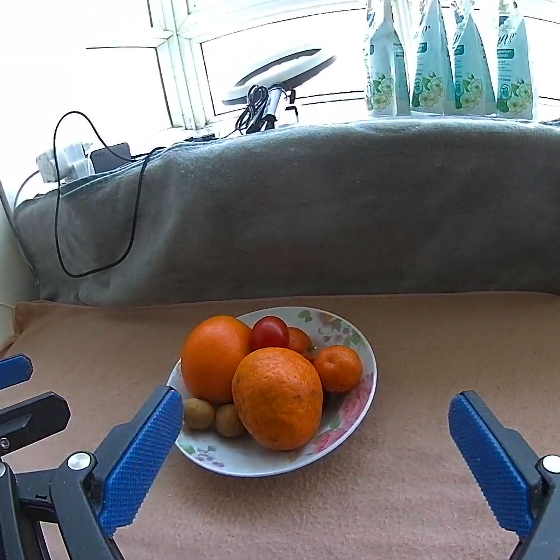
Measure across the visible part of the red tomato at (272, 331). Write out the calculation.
Physical size ≈ 3.0 cm
Opposite edges: (251, 334), (288, 330)
Size in pixels = √((288 − 251)² + (334 − 330)²) = 37 px
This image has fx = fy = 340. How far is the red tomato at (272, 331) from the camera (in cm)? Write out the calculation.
Distance from the camera = focal length × physical size ÷ size in pixels = 340 × 3.0 ÷ 37 = 27.6 cm
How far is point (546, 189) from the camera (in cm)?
24.2
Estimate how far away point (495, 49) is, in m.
0.320
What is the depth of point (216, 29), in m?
0.776
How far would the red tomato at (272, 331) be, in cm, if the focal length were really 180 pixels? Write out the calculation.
Distance from the camera = focal length × physical size ÷ size in pixels = 180 × 3.0 ÷ 37 = 14.6 cm
